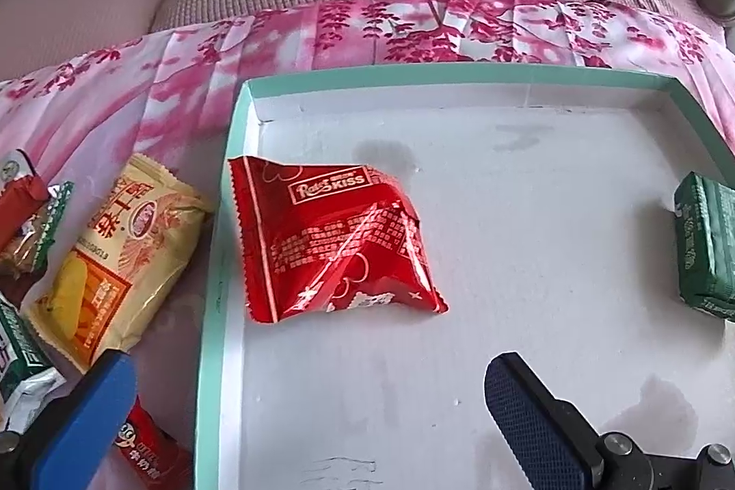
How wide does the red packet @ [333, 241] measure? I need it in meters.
~0.06 m
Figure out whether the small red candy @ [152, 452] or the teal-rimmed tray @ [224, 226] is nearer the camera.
the small red candy
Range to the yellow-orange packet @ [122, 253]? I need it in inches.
~7 in
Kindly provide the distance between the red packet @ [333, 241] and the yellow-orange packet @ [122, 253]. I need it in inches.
~4 in
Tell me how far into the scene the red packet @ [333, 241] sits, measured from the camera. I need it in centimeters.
~13 cm
